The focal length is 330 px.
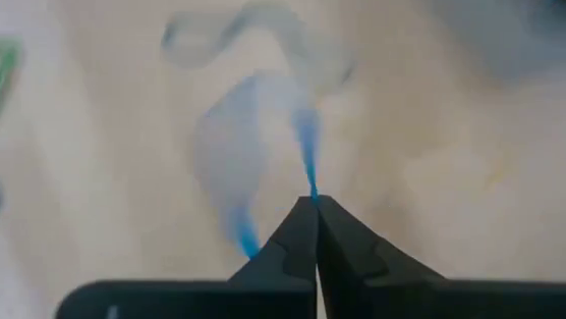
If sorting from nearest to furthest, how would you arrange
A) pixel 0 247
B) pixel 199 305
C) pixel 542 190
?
1. pixel 199 305
2. pixel 0 247
3. pixel 542 190

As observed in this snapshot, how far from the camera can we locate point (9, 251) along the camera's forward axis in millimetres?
218

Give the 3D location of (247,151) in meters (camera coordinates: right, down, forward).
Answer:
(-0.024, -0.006, 0.229)

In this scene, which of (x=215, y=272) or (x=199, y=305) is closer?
(x=199, y=305)

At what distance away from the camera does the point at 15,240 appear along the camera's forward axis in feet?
0.716

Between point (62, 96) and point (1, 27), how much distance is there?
0.065 m

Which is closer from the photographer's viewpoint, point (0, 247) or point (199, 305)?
point (199, 305)

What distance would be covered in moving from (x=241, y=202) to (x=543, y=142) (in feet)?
0.718

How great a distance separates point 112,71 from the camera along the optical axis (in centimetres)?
22.6

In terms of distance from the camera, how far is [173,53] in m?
0.229

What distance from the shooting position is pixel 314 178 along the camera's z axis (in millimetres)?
229

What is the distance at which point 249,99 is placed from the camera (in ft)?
0.756

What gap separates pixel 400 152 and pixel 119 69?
205 millimetres

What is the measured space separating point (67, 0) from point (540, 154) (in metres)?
0.352

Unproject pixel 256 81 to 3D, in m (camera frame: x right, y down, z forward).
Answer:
(-0.019, -0.055, 0.231)

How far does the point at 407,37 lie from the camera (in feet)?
0.780

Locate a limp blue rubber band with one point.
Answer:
[307, 152]

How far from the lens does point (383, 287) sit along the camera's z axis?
0.056 m
